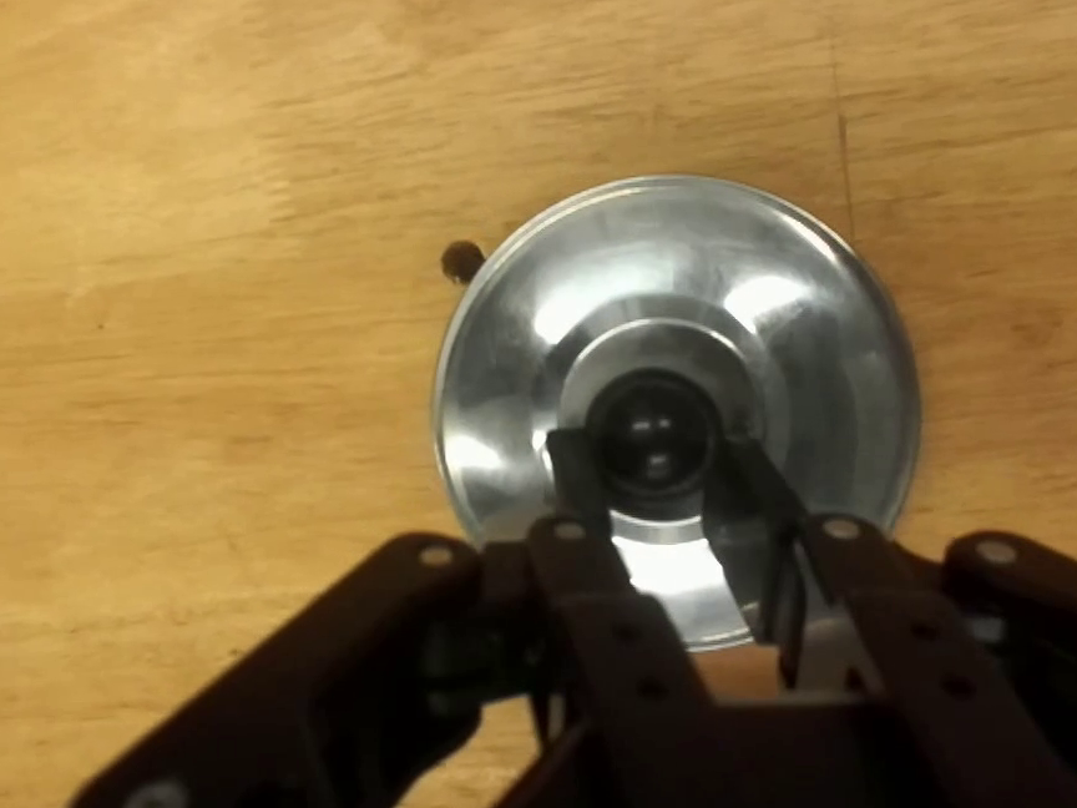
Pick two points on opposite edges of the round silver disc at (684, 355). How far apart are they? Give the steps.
Real size ≈ 8.9 cm
Endpoints: (439, 363), (910, 348)
Apparent size = √((910 − 439)² + (363 − 348)²) = 471 px
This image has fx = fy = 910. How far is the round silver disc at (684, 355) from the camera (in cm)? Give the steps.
Distance = focal length × real size ÷ apparent size = 910 × 8.9 ÷ 471 = 17.2 cm
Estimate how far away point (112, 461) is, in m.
0.225
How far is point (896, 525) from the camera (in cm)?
18.5
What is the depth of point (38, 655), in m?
0.235
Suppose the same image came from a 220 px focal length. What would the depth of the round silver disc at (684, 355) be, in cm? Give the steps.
Distance = focal length × real size ÷ apparent size = 220 × 8.9 ÷ 471 = 4.2 cm
